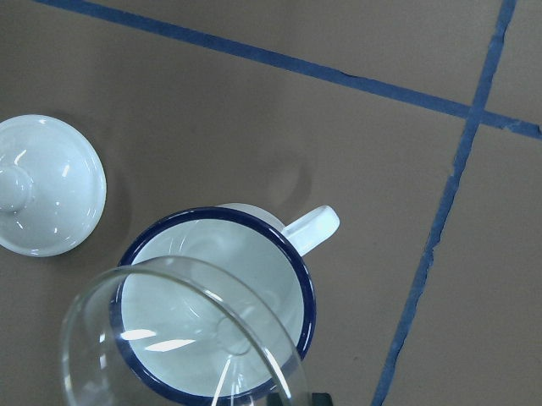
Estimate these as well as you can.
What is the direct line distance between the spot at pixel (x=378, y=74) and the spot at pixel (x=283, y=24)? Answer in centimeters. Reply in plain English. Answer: Measured in 3D, the distance from the spot at pixel (x=378, y=74) to the spot at pixel (x=283, y=24) is 7.8 centimeters.
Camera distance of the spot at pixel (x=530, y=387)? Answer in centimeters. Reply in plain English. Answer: Relative to the camera, the spot at pixel (x=530, y=387) sits at a depth of 30.0 centimeters.
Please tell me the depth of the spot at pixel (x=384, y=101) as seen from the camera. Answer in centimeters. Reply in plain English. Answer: Relative to the camera, the spot at pixel (x=384, y=101) sits at a depth of 28.6 centimeters.
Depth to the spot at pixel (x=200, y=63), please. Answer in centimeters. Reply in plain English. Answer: Along the camera's viewing axis, the spot at pixel (x=200, y=63) is 28.9 centimeters out.
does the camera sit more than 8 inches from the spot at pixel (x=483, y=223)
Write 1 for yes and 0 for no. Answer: 1
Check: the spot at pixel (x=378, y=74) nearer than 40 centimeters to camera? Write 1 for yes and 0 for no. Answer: 1
